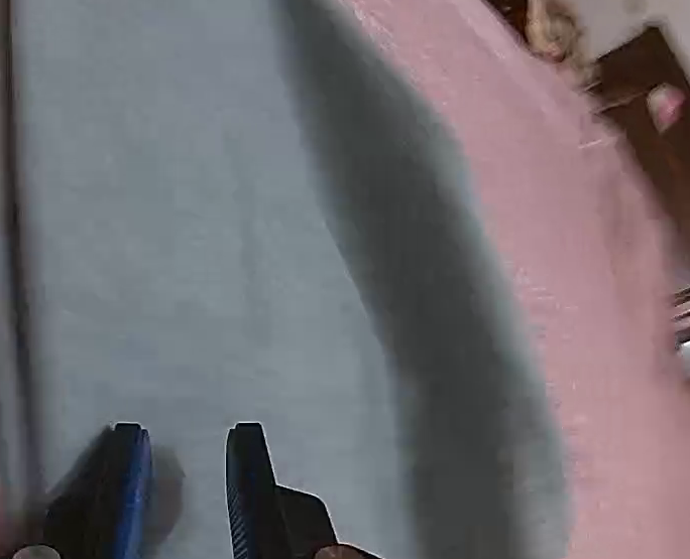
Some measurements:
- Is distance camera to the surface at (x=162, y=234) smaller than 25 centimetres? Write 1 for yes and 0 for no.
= 1
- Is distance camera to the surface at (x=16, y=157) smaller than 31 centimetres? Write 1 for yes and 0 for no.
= 1
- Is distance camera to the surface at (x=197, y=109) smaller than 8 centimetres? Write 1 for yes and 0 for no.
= 0
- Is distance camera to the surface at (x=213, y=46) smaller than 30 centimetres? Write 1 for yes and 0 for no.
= 1
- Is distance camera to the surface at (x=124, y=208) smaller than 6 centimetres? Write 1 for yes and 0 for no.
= 0
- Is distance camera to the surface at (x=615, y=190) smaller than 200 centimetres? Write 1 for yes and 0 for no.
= 1
